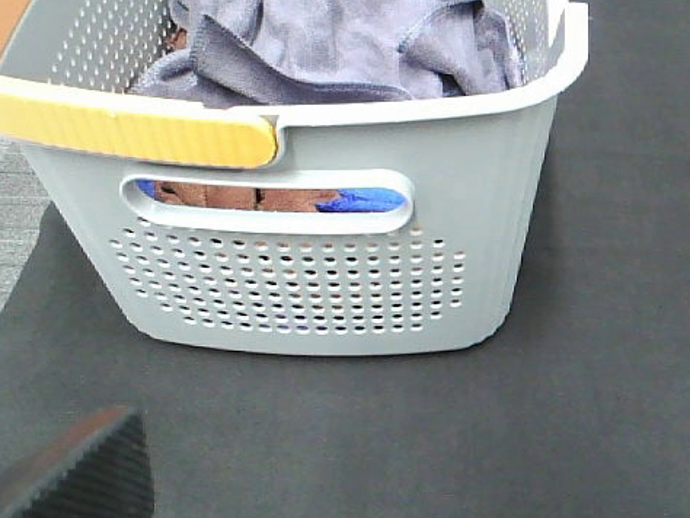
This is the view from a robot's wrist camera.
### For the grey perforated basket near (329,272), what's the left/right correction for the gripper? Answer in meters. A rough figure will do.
0.04 m left

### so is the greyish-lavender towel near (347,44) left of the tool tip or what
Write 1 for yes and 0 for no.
1

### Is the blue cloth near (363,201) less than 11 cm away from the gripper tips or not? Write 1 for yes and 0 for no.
0

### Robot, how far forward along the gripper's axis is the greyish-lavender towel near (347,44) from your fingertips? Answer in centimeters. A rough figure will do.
42 cm

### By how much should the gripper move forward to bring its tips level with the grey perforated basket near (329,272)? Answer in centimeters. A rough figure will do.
22 cm

